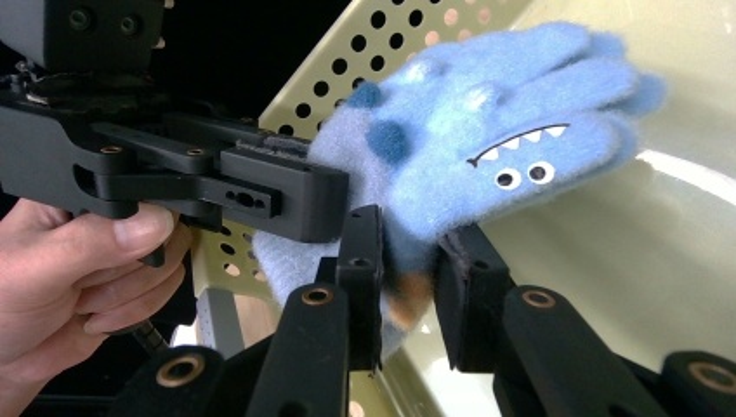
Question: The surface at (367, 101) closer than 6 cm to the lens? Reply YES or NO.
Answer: NO.

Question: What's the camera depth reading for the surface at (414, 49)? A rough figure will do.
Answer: 21 cm.

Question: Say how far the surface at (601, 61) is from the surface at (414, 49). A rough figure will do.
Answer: 13 cm.

